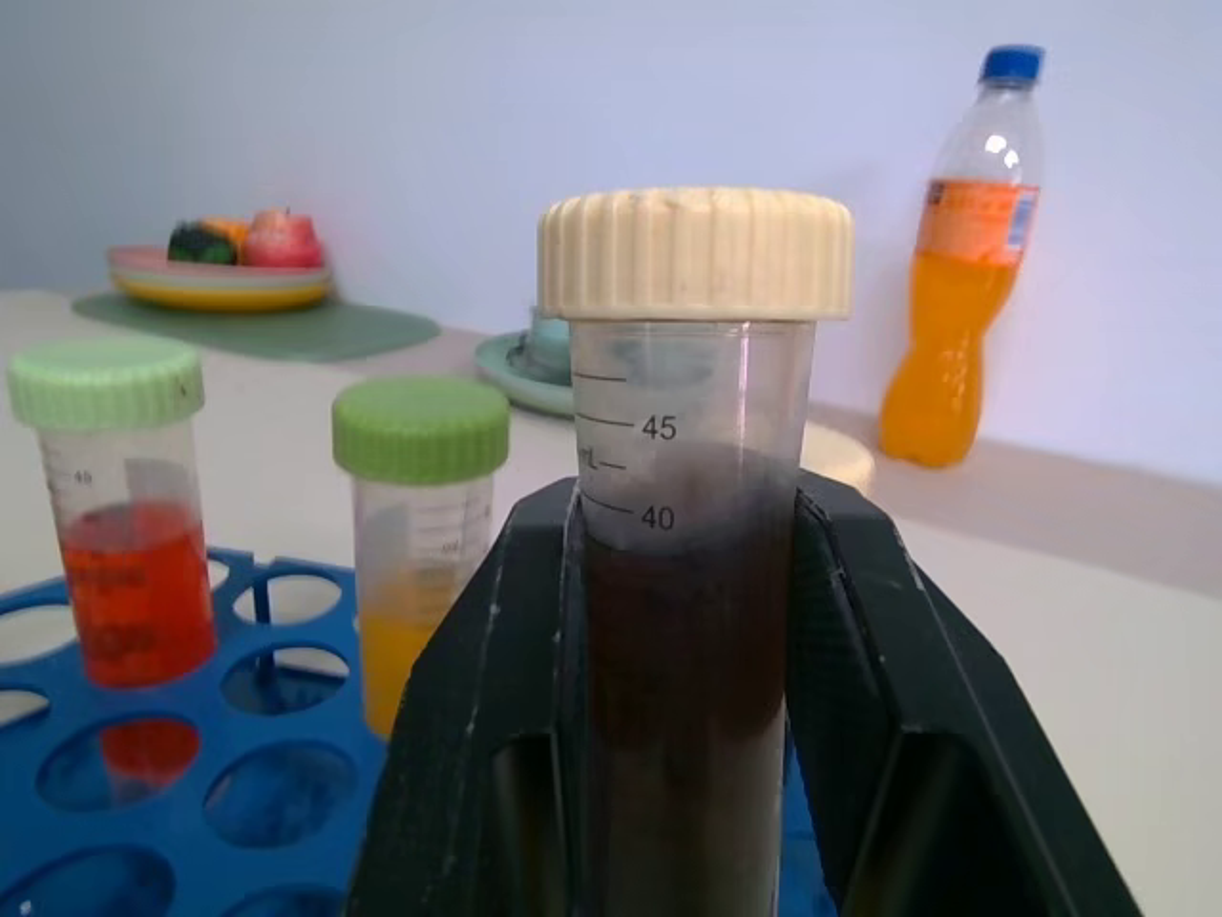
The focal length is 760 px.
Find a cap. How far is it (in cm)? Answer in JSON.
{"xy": [659, 253], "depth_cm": 7.2}
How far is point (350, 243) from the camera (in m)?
0.775
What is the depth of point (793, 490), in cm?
8.4
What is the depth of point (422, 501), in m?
0.138
